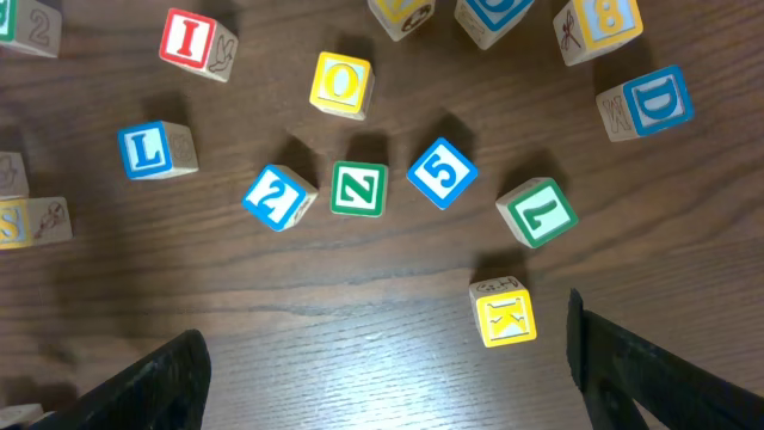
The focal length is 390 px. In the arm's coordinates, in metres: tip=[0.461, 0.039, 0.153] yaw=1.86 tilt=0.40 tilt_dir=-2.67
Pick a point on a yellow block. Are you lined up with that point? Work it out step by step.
Yellow block: at (505, 309)
Going straight down, the gripper lands at: (397, 258)
Error right in the picture ≈ 0.063 m
Error up in the picture ≈ -0.024 m
Picture right, in the arm's axes = (cos(yaw), sin(yaw)) = (cos(1.86), sin(1.86)) = (-0.285, 0.958)
Picture up, in the arm's axes = (-sin(yaw), cos(yaw)) = (-0.958, -0.285)
Move = error right * picture right + error up * picture up = 0.063 * (-0.285, 0.958) + (-0.024) * (-0.958, -0.285) = (0.005, 0.067) m
Target = tip + move = (0.461, 0.039) + (0.005, 0.067) = (0.466, 0.106) m
Length of the move = sqrt(0.005^2 + 0.067^2) = 0.067 m
Lined up (within 0.02 m)? 0.067 >= 0.02, so no
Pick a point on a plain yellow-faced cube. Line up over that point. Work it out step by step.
Plain yellow-faced cube: at (598, 24)
Going straight down, the gripper lands at: (397, 258)
Error right in the picture ≈ 0.108 m
Error up in the picture ≈ 0.132 m
Picture right, in the arm's axes = (cos(yaw), sin(yaw)) = (cos(1.86), sin(1.86)) = (-0.285, 0.958)
Picture up, in the arm's axes = (-sin(yaw), cos(yaw)) = (-0.958, -0.285)
Move = error right * picture right + error up * picture up = 0.108 * (-0.285, 0.958) + 0.132 * (-0.958, -0.285) = (-0.157, 0.066) m
Target = tip + move = (0.461, 0.039) + (-0.157, 0.066) = (0.304, 0.105) m
Length of the move = sqrt((-0.157)^2 + 0.066^2) = 0.170 m
Lined up before moving (within 0.02 m)? 0.170 >= 0.02, so no
